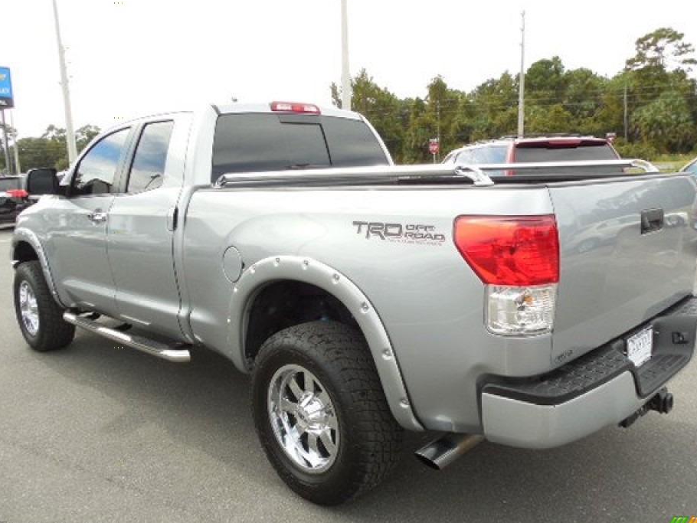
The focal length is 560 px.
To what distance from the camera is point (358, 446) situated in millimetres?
2342

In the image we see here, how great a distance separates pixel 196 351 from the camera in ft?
16.1

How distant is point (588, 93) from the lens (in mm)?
77095

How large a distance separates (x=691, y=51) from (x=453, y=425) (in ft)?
268

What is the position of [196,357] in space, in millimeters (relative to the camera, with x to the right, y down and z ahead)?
(-1281, 812, 4754)

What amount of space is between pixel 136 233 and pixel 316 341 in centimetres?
168

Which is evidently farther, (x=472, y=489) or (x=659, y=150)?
(x=659, y=150)

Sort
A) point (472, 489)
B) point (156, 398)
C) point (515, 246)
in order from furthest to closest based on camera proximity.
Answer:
1. point (156, 398)
2. point (472, 489)
3. point (515, 246)

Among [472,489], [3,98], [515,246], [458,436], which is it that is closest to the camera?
[515,246]

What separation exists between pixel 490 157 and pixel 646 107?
2605 inches

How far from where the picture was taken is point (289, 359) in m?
2.57

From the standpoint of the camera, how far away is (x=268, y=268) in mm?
2634

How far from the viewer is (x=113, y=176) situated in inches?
157

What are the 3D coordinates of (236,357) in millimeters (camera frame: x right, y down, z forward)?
(-597, 513, 3000)

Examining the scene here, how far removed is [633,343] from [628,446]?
0.97 m

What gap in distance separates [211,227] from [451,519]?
1854 mm

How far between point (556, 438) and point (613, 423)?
1.21 feet

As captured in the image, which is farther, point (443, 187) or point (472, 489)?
point (472, 489)

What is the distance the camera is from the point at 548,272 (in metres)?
1.94

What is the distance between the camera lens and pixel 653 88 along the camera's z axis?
6615 centimetres

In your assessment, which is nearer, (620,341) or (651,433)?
(620,341)

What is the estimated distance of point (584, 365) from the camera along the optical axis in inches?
85.1

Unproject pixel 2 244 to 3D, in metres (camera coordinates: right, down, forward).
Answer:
(-8.47, -0.41, 13.84)
